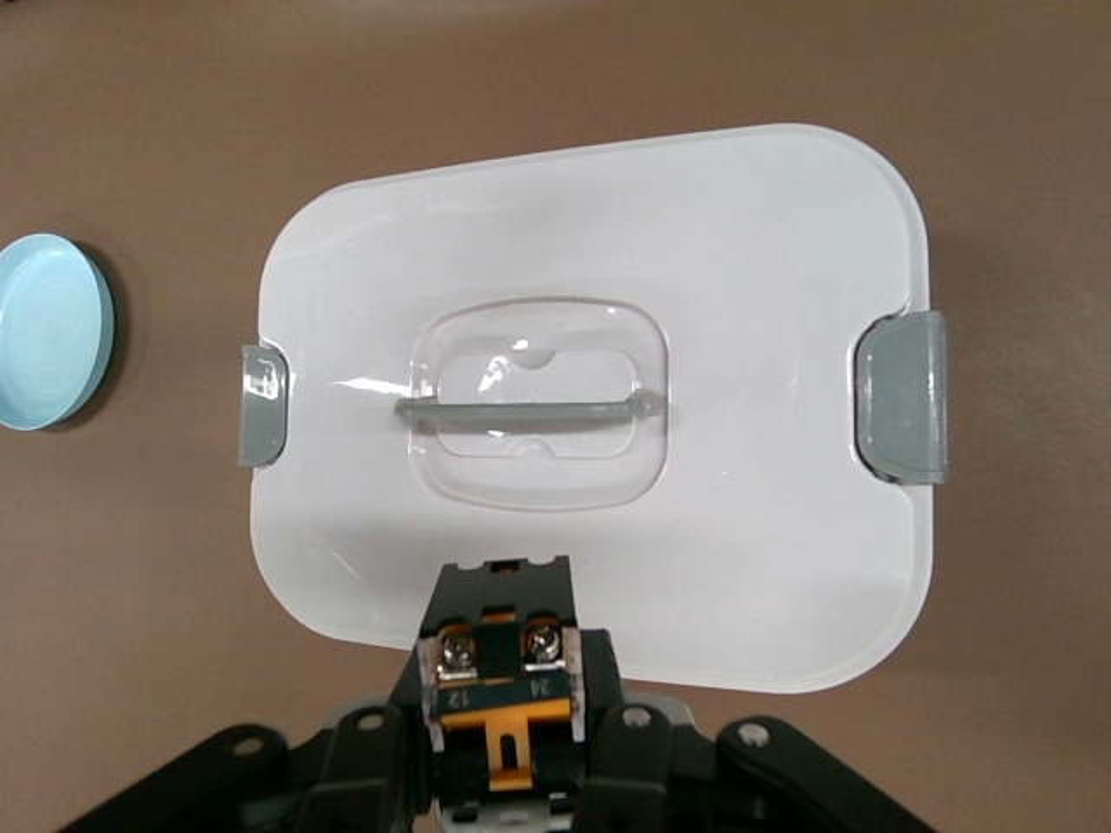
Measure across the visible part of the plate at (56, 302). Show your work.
Physical span ≈ 17.2 cm
Edges: (57, 236), (57, 422)
Span in the image = 422 − 236 = 186 px
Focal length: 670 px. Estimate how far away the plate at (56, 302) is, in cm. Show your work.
Distance = focal length × physical span ÷ span in the image = 670 × 17.2 ÷ 186 = 62.0 cm
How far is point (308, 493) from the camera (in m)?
0.38
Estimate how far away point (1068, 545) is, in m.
0.36
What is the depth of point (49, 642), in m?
0.63
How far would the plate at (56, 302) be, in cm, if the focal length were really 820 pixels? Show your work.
Distance = focal length × physical span ÷ span in the image = 820 × 17.2 ÷ 186 = 75.8 cm
